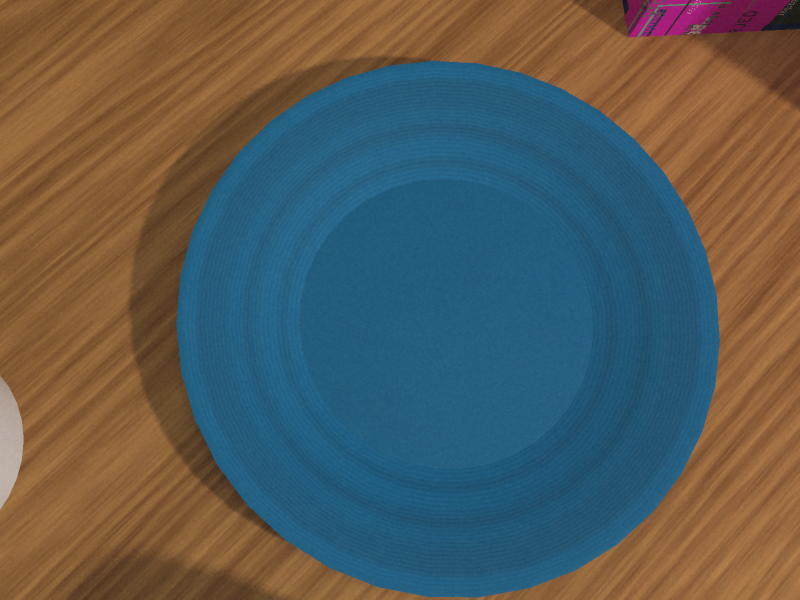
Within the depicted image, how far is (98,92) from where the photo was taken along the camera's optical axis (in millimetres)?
347

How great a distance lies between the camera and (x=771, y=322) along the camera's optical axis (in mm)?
346

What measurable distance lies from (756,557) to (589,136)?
0.190 m

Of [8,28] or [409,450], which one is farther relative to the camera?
[8,28]

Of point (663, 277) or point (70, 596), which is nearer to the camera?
point (70, 596)

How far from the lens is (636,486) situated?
0.307 m

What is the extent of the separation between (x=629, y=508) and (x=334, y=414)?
0.122 m

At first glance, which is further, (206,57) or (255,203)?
(206,57)

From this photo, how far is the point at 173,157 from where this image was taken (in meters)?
0.343

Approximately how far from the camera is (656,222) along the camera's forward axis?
333 mm

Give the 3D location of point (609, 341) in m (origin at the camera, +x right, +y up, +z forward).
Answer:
(0.089, -0.018, 0.332)

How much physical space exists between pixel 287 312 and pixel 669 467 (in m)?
0.166

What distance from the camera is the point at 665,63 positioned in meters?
0.370

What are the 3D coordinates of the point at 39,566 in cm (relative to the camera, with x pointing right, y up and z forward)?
(-14.0, -10.4, 30.3)

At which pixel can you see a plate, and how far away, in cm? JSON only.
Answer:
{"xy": [448, 329], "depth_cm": 33.1}

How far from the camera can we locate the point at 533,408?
1.070 ft

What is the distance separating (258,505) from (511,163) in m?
0.179

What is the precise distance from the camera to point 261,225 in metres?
0.325
